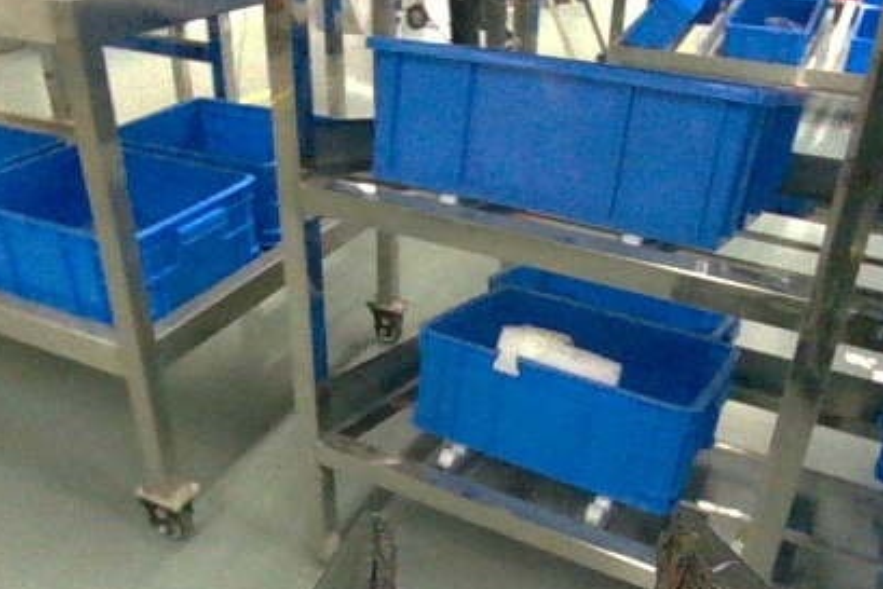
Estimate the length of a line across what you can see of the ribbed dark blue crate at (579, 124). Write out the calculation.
Physical size ≈ 17.0 cm
Edges: (566, 216), (588, 63)
Size in the image = √((588 − 566)² + (216 − 63)²) = 155 px
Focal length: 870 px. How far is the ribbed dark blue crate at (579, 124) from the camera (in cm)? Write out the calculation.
Distance from the camera = focal length × physical size / size in the image = 870 × 17.0 / 155 = 95.4 cm
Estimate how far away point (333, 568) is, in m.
0.08
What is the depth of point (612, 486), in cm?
121.7
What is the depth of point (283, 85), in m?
1.05
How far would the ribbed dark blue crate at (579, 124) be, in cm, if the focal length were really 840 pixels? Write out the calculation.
Distance from the camera = focal length × physical size / size in the image = 840 × 17.0 / 155 = 92.1 cm
